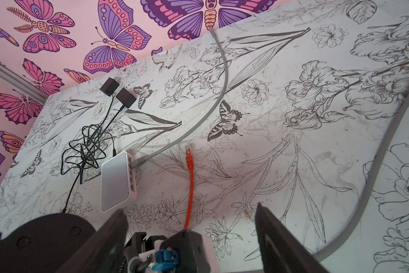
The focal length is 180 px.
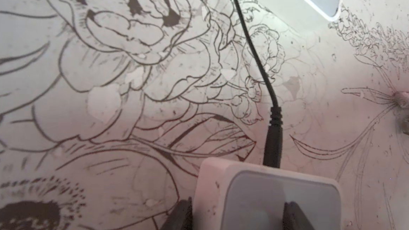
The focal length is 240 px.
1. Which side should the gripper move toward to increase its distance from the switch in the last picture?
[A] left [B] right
[A] left
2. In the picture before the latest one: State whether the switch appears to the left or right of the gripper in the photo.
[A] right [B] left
[B] left
